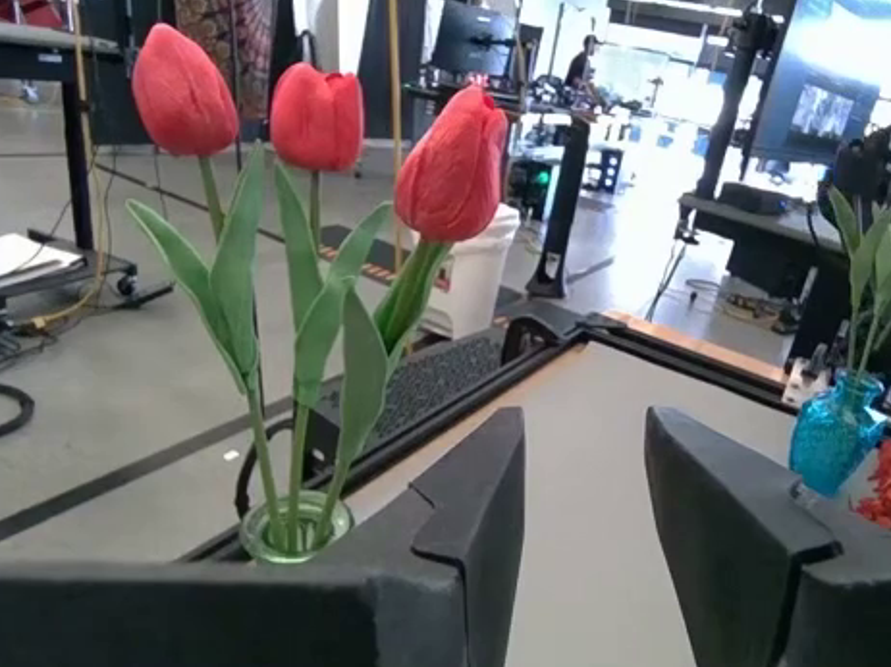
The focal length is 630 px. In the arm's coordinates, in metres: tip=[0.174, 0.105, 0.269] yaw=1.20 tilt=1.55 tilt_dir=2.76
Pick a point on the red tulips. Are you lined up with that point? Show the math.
Red tulips: at (313, 120)
Spot straight below the gripper: below the image
Offset right in the image ≈ -0.110 m
Offset up in the image ≈ 0.188 m
Image right, in the arm's axes = (cos(yaw), sin(yaw)) = (cos(1.20), sin(1.20)) = (0.362, 0.932)
Image up, in the arm's axes = (-sin(yaw), cos(yaw)) = (-0.932, 0.362)
Move = offset right · image right + offset up · image up = -0.110 · (0.362, 0.932) + 0.188 · (-0.932, 0.362) = (-0.215, -0.034) m
Goal = tip + move = (0.174, 0.105) + (-0.215, -0.034) = (-0.041, 0.071) m
Distance to move = √((-0.215)² + (-0.034)²) = 0.218 m
Lined up (within 0.02 m)? 0.218 ≥ 0.02, so no
